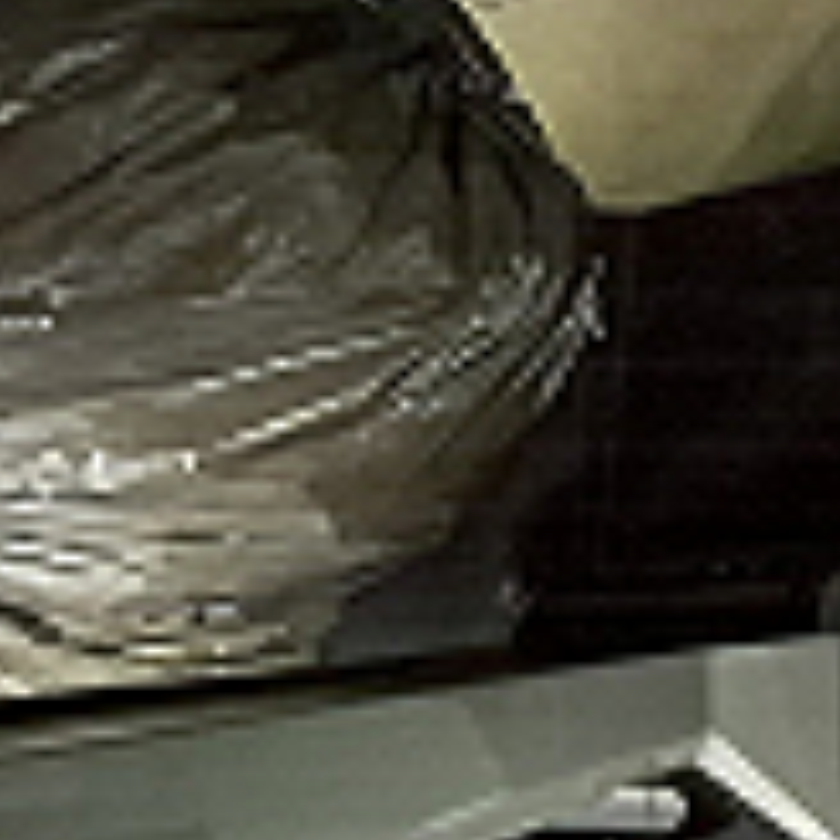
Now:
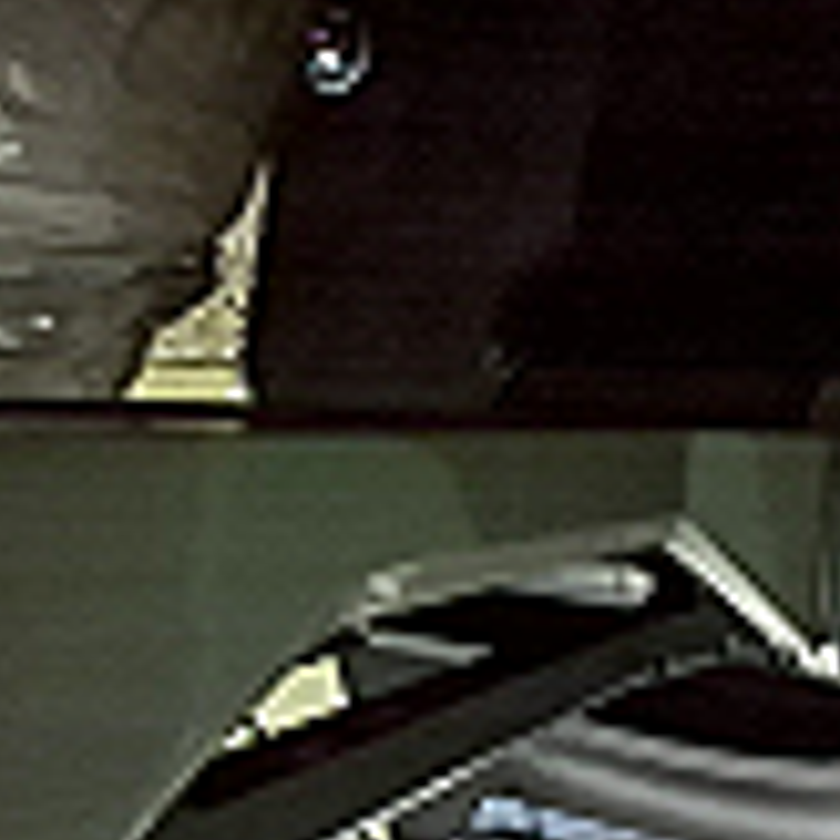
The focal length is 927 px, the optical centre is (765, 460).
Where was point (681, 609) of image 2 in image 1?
[716, 829]
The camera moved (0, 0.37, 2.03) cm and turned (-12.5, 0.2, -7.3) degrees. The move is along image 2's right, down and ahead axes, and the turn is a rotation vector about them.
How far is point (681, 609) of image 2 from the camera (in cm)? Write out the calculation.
Match in image 1: (716, 829)
Lens distortion: small
Corrected for the turn = (716, 829) rotated by (12.5, -0.2, 7.3) degrees = (684, 602)
Parallax in y = 602 - 609 = -7 px, too small to triangulate
Depth ≈ 26.1 cm
